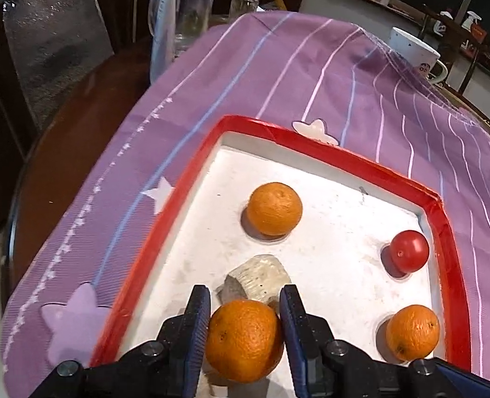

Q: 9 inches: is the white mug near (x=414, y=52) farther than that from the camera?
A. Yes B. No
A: A
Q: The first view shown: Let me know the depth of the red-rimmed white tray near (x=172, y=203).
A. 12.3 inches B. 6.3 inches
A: B
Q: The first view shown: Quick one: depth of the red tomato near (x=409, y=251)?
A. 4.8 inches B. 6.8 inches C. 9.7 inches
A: B
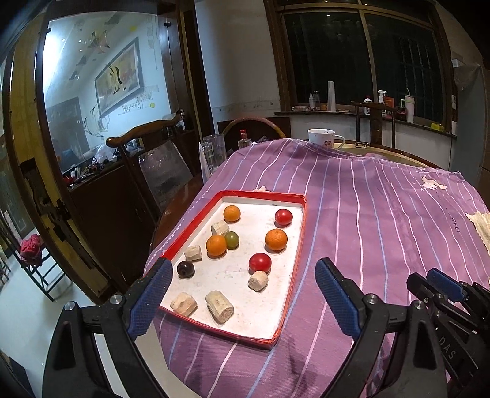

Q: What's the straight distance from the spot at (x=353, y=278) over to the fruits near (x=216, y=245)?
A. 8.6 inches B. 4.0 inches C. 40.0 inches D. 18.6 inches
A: A
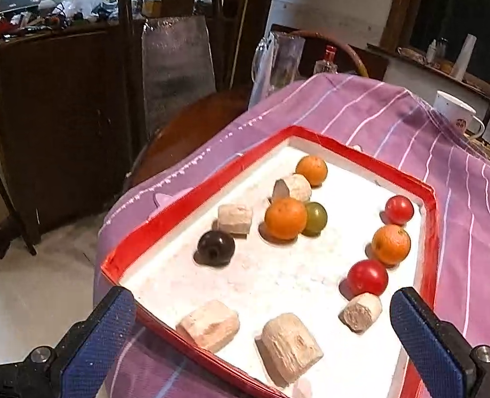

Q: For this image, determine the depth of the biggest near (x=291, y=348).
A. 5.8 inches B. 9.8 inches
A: A
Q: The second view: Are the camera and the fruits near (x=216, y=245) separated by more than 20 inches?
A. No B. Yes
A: A
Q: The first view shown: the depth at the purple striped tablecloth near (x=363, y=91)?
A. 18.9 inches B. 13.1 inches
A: B
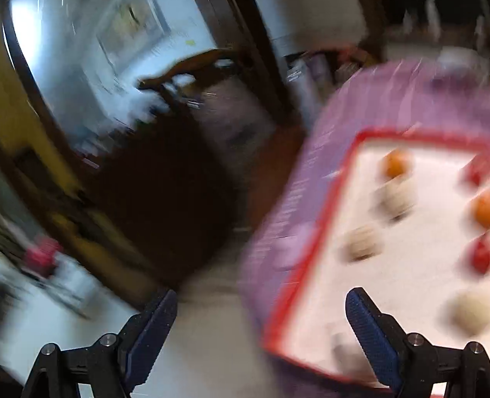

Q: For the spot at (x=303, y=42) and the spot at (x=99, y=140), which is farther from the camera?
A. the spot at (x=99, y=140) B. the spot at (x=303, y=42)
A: B
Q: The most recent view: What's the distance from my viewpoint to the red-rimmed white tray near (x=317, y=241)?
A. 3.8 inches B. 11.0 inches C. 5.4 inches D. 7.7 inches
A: D
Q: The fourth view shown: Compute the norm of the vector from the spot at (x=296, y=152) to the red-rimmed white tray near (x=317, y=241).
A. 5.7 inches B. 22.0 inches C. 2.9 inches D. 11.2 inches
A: D
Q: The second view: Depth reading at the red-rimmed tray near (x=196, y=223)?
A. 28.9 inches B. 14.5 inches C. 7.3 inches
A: B
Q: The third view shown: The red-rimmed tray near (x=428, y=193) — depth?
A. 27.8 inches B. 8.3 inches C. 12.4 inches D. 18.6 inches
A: C
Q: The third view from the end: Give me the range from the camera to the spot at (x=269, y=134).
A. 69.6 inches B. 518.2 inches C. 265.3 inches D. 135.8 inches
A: A
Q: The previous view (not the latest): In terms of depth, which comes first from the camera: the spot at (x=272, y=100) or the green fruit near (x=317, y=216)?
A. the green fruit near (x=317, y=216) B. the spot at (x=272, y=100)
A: A
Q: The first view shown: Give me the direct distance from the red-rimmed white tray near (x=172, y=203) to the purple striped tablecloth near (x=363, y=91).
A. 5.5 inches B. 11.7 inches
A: B
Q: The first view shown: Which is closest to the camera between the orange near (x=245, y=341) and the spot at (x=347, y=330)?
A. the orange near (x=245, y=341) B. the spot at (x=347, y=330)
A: A
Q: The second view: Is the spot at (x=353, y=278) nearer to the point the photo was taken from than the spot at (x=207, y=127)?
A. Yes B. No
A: A
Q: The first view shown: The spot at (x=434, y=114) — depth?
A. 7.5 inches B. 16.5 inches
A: B
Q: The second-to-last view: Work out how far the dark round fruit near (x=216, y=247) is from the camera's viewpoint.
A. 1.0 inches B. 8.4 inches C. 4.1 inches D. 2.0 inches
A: B
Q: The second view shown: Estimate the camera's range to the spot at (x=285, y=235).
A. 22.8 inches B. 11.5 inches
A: B
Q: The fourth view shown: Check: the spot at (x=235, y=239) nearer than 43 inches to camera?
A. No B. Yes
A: A
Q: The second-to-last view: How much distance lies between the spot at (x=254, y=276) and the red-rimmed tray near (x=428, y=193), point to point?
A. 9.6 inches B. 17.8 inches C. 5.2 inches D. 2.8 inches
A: A
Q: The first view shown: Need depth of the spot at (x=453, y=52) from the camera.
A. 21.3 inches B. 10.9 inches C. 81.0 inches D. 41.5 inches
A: D
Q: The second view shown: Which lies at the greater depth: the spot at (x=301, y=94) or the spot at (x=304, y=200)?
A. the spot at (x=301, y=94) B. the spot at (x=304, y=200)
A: A
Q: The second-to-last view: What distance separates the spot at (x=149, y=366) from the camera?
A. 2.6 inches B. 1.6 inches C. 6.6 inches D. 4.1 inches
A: C
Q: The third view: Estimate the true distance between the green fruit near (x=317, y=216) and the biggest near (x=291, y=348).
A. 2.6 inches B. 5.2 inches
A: B
